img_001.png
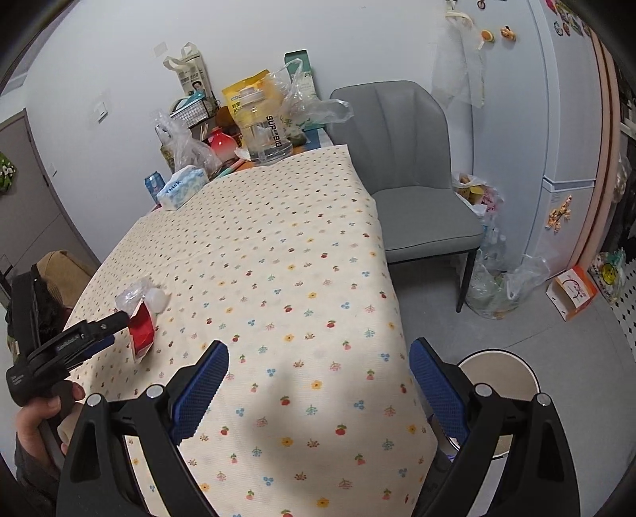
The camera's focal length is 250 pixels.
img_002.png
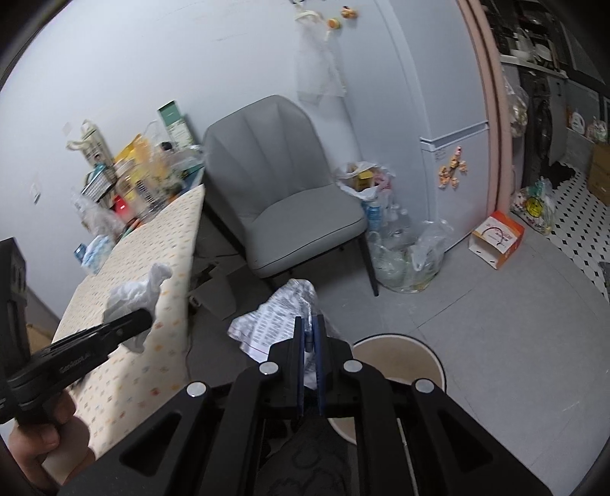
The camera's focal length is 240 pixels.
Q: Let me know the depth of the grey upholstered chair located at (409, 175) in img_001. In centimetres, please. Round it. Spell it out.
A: Ninety-two centimetres
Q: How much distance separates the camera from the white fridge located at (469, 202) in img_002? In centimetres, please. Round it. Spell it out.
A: Eighty-five centimetres
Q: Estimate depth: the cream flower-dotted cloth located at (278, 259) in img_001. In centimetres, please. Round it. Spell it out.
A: Twenty-eight centimetres
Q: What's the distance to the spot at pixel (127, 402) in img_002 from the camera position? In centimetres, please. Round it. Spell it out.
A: Sixteen centimetres
